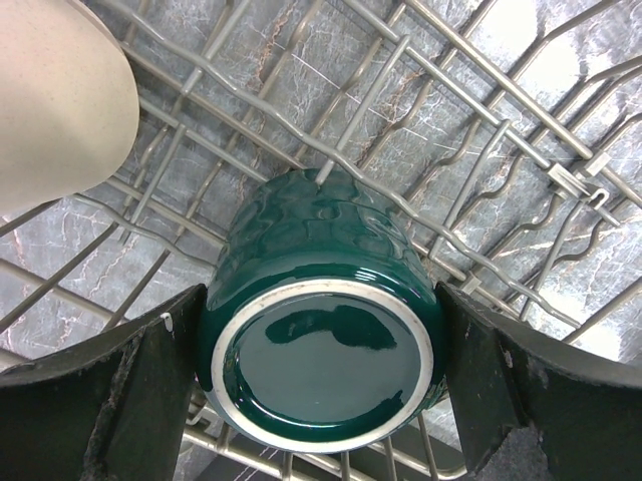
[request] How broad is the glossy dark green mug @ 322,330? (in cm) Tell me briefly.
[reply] The width of the glossy dark green mug @ 322,330 is 7.0cm.
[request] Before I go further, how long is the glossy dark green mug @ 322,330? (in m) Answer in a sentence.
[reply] Measured end to end, the glossy dark green mug @ 322,330 is approximately 0.099m.
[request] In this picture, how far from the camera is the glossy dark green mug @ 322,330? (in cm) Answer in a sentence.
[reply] The camera is separated from the glossy dark green mug @ 322,330 by 11.8cm.
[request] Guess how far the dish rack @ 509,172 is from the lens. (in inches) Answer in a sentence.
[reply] The estimated depth of the dish rack @ 509,172 from the camera is 7.5in.
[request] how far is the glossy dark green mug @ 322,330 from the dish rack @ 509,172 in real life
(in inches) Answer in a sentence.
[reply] The segment joining the dish rack @ 509,172 and the glossy dark green mug @ 322,330 has a length of 5.2in.
